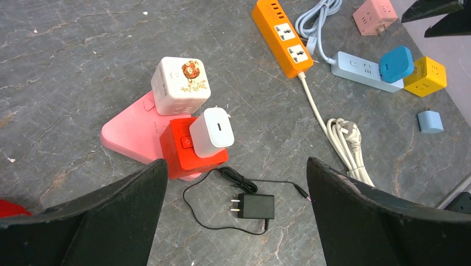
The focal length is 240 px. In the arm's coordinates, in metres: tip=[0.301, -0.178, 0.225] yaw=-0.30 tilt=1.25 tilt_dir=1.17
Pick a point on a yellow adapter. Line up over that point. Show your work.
Yellow adapter: at (272, 21)
Going straight down, the gripper lands at: (193, 197)
Offset right in the picture: about 0.122 m
Offset up in the picture: about 0.318 m
Picture right, in the arm's axes = (cos(yaw), sin(yaw)) = (cos(-0.30), sin(-0.30)) = (0.955, -0.296)
Picture up, in the arm's axes = (-sin(yaw), cos(yaw)) = (0.296, 0.955)
Move = offset right * picture right + offset up * picture up = 0.122 * (0.955, -0.296) + 0.318 * (0.296, 0.955) = (0.211, 0.268) m
Goal = tip + move = (0.301, -0.178) + (0.211, 0.268) = (0.512, 0.090) m
Length of the move = sqrt(0.211^2 + 0.268^2) = 0.341 m
Lined up before the move (within 0.02 m)? 0.341 >= 0.02, so no
